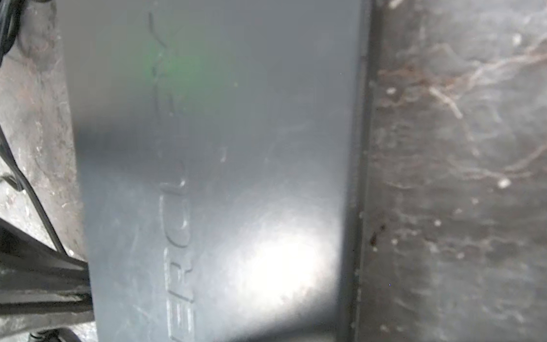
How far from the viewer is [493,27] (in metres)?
0.066

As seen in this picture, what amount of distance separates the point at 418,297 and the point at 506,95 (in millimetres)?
47

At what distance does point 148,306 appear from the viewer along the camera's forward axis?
0.341 ft

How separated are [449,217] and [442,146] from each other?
16mm

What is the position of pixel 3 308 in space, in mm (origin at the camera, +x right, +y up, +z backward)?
(-106, -51, -127)

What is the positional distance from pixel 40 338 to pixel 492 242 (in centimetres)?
22.5

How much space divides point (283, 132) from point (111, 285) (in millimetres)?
85

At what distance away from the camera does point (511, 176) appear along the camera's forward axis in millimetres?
67

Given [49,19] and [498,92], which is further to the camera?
[49,19]

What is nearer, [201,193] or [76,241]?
[201,193]

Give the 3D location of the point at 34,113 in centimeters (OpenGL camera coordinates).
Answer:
(-13.3, 3.0, -18.7)

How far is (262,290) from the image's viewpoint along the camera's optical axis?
0.080 meters

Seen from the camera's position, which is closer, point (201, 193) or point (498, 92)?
point (498, 92)

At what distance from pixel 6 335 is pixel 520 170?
0.579 feet

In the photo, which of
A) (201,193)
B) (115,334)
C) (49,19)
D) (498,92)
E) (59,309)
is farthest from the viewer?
(49,19)

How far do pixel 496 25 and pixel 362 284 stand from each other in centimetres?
6.4

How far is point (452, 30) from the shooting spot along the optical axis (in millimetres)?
70

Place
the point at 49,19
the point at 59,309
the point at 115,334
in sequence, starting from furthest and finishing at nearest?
the point at 49,19, the point at 59,309, the point at 115,334

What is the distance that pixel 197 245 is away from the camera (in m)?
0.090

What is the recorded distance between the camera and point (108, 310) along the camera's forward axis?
0.116 meters

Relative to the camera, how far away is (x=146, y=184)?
0.322 feet

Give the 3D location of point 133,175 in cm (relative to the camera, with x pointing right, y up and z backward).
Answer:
(-4.2, -0.2, -10.0)

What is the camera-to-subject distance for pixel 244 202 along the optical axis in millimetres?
80
